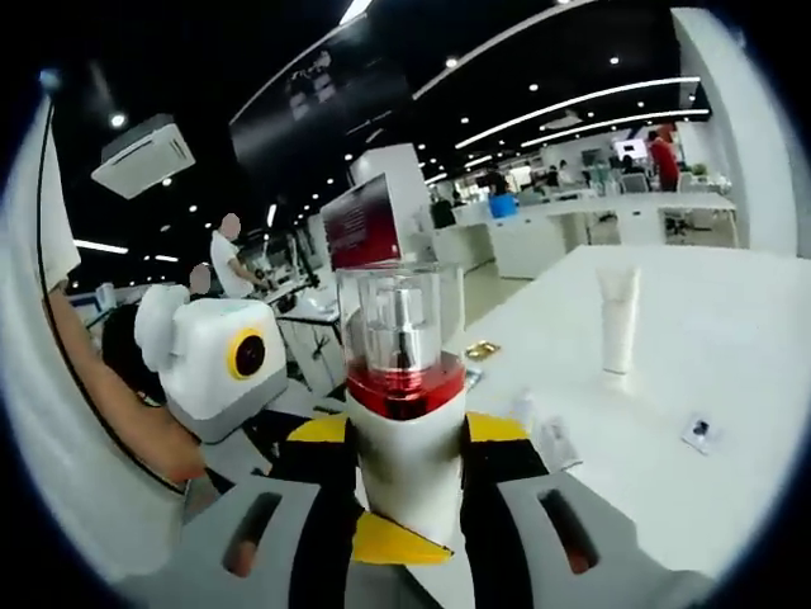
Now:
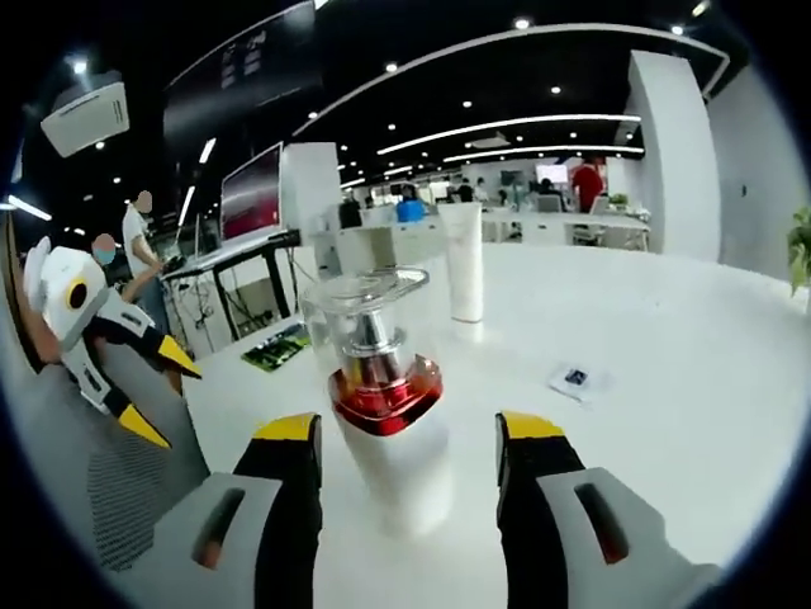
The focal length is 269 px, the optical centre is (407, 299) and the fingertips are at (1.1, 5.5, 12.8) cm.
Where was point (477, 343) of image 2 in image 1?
[623, 394]
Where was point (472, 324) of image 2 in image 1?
[620, 375]
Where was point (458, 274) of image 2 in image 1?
[613, 327]
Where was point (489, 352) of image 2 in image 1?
[634, 403]
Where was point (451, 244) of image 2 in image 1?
[612, 304]
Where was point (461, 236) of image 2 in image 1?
[622, 298]
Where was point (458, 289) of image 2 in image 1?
[611, 341]
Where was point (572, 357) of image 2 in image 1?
[702, 406]
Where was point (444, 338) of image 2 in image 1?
[593, 386]
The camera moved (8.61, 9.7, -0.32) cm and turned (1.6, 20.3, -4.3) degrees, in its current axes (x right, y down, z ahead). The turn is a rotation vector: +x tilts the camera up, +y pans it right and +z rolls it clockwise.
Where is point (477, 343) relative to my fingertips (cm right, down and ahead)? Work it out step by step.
In image 1: (623, 394)
Lens distortion: too large to triangulate
Estimated depth ≈ 35.5 cm
Right of the camera ≈ 9.5 cm
Down from the camera ≈ 5.9 cm
From the fingertips = (right, down, depth) - fingertips = (9.5, 5.9, 35.5) - (1.1, 5.5, 12.8) = (8.4, 0.4, 22.7) cm
Is that point where the fingertips would close? no
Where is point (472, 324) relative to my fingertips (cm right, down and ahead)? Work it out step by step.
In image 1: (620, 375)
Lens distortion: too large to triangulate
Estimated depth ≈ 35.0 cm
Right of the camera ≈ 8.6 cm
Down from the camera ≈ 3.3 cm
From the fingertips = (right, down, depth) - fingertips = (8.6, 3.3, 35.0) - (1.1, 5.5, 12.8) = (7.5, -2.2, 22.2) cm
Is that point where the fingertips would close? no
